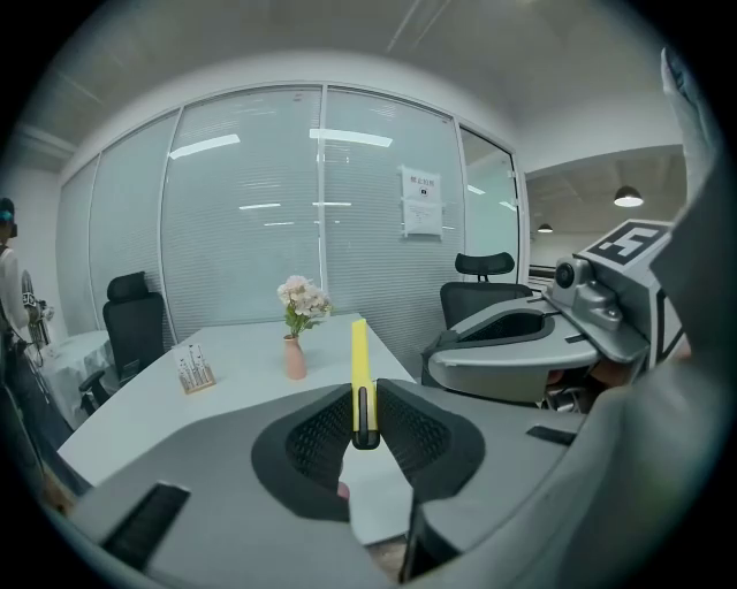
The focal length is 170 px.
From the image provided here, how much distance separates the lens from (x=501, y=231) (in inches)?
58.40

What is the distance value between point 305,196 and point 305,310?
815 mm

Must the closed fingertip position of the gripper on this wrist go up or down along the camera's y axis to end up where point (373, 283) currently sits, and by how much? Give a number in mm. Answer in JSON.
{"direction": "up", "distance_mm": 122}

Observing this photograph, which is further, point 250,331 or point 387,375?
point 250,331

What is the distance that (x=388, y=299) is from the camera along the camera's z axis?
1.176 metres

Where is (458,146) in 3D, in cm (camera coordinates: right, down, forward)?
(76.8, -125.5, 111.1)

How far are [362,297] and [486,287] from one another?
755 mm

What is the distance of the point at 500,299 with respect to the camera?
826mm

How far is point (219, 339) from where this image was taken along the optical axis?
69.9cm

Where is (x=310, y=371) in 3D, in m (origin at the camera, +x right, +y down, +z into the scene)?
(-0.185, 0.247, 0.515)

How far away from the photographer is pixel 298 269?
3.209 feet

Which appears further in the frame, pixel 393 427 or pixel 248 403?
pixel 248 403

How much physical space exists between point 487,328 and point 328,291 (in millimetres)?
997

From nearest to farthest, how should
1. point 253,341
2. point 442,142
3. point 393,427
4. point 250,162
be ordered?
point 393,427
point 253,341
point 250,162
point 442,142

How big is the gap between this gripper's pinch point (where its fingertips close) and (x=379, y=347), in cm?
56.5

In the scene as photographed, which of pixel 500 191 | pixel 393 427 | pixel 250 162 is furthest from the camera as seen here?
pixel 500 191

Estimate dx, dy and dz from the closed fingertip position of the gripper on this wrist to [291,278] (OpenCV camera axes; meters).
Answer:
(-0.210, -0.094, 0.329)

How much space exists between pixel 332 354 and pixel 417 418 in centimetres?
59.4

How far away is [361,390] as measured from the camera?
0.371ft

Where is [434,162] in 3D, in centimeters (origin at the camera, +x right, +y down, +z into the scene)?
(50.5, -100.1, 108.9)

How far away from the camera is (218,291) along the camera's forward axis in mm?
864

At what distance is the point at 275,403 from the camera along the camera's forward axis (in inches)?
2.77

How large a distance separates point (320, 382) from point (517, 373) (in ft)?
1.626

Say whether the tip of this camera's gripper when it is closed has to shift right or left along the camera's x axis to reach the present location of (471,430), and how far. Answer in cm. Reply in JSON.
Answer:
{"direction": "right", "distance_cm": 2.6}

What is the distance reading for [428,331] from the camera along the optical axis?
131.3 cm

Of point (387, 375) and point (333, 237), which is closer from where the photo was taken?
point (387, 375)

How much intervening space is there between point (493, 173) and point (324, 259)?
6.266 ft
